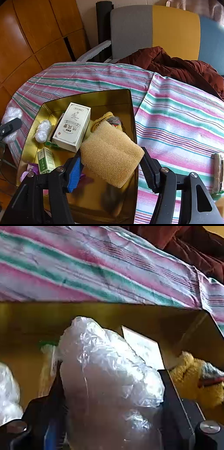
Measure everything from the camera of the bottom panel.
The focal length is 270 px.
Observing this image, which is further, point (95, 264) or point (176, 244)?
point (176, 244)

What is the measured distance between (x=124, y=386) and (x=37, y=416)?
0.03m

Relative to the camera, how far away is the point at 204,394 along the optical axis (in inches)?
9.69

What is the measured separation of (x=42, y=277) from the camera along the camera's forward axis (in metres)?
0.32

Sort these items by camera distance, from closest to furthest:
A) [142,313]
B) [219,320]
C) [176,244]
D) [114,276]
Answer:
[142,313]
[114,276]
[219,320]
[176,244]

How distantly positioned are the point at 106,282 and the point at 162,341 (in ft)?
0.37

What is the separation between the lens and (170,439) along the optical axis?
0.282ft

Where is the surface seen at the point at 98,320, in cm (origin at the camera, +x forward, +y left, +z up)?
(27.7, 1.4, 1.8)

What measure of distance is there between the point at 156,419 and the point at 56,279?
269 millimetres

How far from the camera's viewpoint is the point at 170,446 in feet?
0.28

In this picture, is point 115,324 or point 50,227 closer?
point 115,324

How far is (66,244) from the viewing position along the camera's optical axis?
378 millimetres

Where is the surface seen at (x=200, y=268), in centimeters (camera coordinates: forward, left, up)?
(53.1, -18.9, 14.4)

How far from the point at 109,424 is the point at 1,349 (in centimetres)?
18.5

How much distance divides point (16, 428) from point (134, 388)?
0.04m

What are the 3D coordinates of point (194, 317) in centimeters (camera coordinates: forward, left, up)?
(31.5, -10.2, 2.4)

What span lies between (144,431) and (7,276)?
27.5 centimetres

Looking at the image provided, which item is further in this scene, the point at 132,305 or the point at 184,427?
the point at 132,305

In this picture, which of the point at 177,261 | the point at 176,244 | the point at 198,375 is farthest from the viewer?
the point at 176,244

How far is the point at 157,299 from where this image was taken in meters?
0.37

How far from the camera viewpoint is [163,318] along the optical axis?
0.993 ft

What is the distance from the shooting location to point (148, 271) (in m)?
0.41

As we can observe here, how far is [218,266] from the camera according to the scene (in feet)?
1.76
